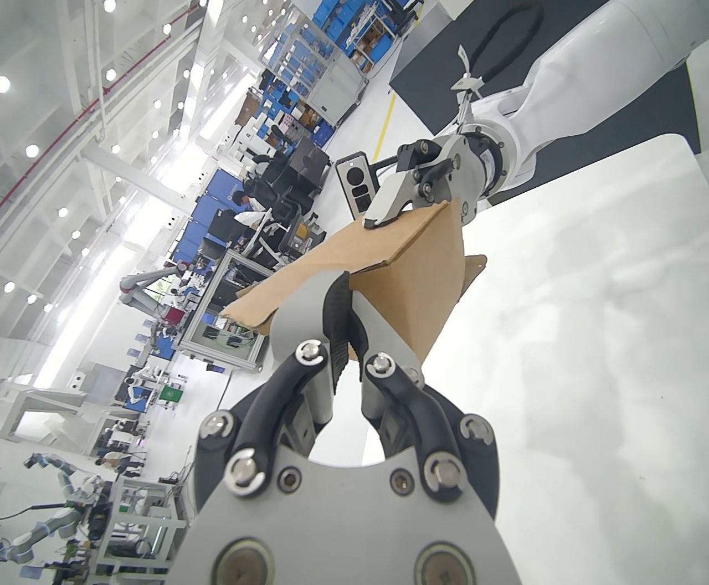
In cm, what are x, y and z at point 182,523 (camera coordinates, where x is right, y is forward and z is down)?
(-183.7, 276.8, 254.8)

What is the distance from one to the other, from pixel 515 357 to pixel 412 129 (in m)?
2.914

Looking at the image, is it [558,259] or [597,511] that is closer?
[597,511]

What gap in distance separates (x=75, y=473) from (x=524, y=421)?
17.563 ft

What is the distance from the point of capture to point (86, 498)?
2711 millimetres

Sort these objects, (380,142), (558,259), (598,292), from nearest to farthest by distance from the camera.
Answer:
(598,292) → (558,259) → (380,142)

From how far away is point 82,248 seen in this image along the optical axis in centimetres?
674.4

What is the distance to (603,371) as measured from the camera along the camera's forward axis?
332 millimetres

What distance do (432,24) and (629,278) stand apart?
3.474 ft

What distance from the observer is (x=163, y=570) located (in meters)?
2.689

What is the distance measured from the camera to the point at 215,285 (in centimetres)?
290.1

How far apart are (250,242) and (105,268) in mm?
6791

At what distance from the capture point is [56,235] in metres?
6.287

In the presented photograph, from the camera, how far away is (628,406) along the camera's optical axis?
0.296m

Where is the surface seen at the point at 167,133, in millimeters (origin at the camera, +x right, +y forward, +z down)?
(-5260, 7451, -4773)

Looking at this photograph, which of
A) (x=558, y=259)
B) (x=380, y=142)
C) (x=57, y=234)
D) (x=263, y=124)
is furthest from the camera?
(x=57, y=234)

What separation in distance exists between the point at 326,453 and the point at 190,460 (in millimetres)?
3238

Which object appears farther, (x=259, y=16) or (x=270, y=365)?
(x=259, y=16)

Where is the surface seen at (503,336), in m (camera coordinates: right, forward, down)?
(0.280, 0.463, 0.072)

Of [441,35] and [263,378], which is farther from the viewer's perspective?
[263,378]

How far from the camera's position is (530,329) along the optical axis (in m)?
0.431

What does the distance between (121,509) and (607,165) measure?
191.02 inches

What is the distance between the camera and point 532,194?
0.529 metres
